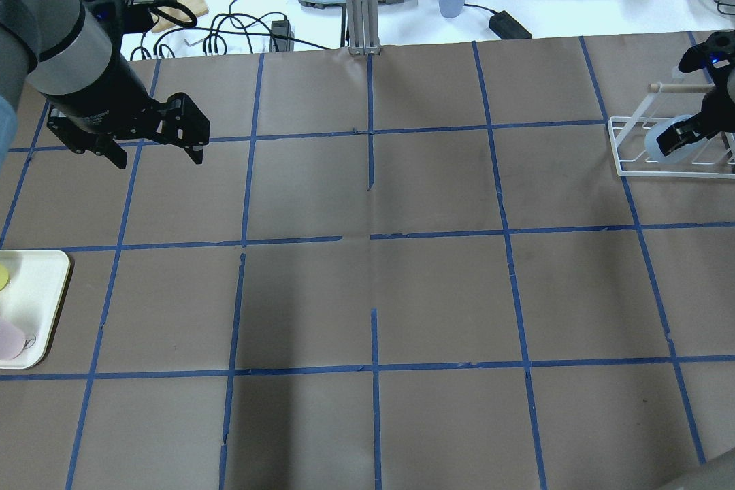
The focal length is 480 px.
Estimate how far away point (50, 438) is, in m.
0.769
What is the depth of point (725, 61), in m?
0.627
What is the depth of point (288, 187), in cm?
94.1
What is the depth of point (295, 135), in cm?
99.0
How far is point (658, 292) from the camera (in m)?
0.813
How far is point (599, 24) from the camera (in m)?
1.167
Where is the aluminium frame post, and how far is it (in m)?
(363, 18), 0.977 m
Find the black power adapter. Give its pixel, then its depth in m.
(502, 24), 1.164 m
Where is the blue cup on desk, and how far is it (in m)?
(450, 9), 1.191 m
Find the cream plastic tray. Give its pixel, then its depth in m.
(32, 295), 0.869 m
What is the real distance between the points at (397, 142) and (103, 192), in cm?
60.1
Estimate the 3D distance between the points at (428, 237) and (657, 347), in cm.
41.4
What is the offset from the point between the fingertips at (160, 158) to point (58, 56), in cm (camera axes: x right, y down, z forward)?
1.1, -3.8, -20.8
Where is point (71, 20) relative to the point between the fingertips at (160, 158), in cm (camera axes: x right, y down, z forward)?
2.4, -6.3, -21.3
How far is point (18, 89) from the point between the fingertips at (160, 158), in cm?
26.7
